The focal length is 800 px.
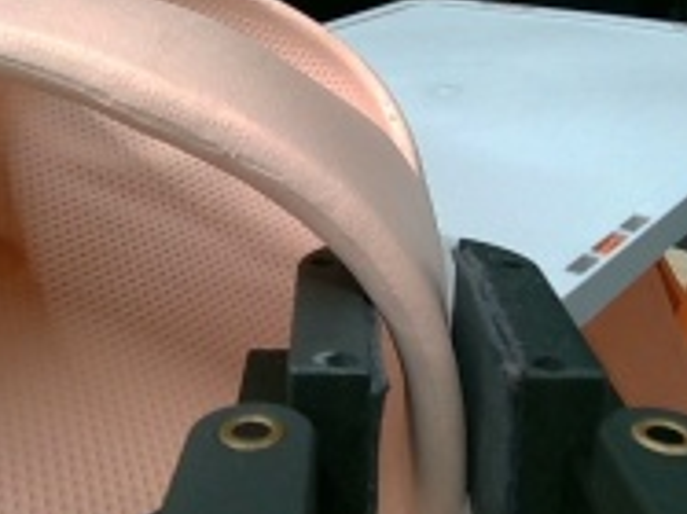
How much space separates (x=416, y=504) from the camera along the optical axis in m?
0.092

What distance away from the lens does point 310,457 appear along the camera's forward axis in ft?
0.220

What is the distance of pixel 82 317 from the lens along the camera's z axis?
0.552ft

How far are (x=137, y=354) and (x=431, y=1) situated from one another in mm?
355

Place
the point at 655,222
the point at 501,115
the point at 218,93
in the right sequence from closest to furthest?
the point at 218,93, the point at 655,222, the point at 501,115

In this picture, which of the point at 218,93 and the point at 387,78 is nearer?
the point at 218,93

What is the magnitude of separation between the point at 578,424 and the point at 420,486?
0.078 ft

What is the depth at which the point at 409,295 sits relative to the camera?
0.086 meters

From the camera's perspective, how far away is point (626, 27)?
1.266 ft

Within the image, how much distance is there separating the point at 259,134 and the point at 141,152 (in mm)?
93

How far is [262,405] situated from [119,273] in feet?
0.346

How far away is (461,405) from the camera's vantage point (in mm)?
90

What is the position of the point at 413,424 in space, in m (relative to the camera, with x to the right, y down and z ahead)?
(0.008, 0.019, 0.091)

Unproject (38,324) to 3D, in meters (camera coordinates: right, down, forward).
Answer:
(-0.064, 0.014, 0.166)

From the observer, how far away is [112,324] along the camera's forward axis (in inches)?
6.60

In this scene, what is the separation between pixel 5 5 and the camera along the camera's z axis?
90mm

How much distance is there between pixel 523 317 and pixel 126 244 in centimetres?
10.8

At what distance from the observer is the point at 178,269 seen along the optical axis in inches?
6.68

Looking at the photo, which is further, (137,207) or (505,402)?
(137,207)

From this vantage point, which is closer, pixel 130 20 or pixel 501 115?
pixel 130 20

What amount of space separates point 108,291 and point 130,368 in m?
0.018

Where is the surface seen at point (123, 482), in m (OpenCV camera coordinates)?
(-0.039, 0.040, 0.142)

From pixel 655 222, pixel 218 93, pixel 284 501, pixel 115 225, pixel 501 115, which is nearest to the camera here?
pixel 284 501
